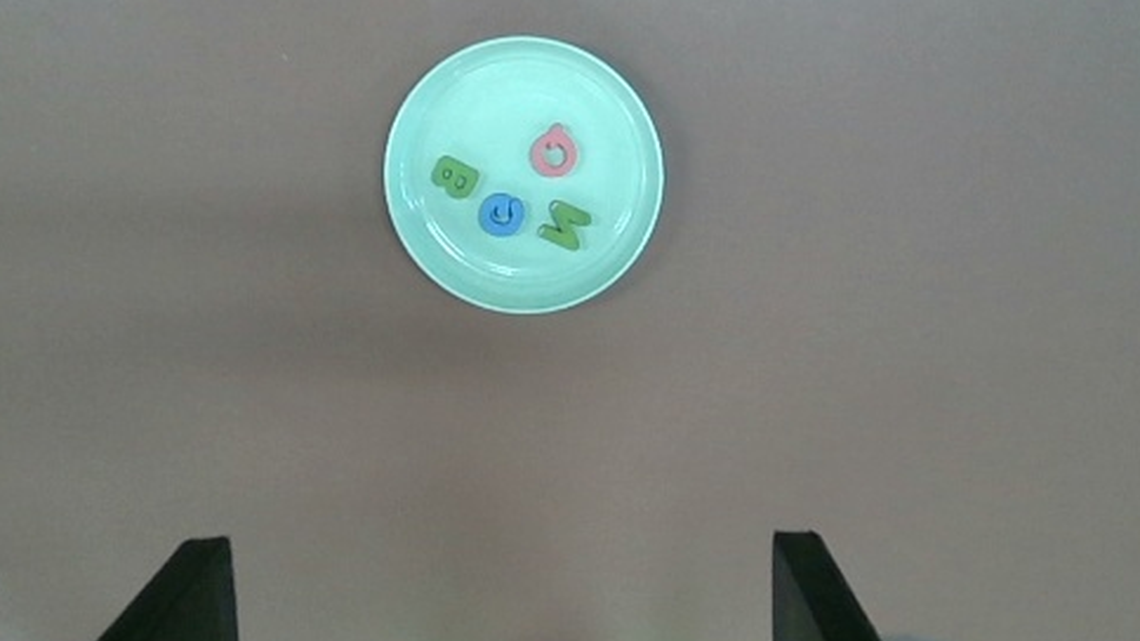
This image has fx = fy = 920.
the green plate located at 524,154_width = 0.198 metres
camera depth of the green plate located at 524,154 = 0.665 metres
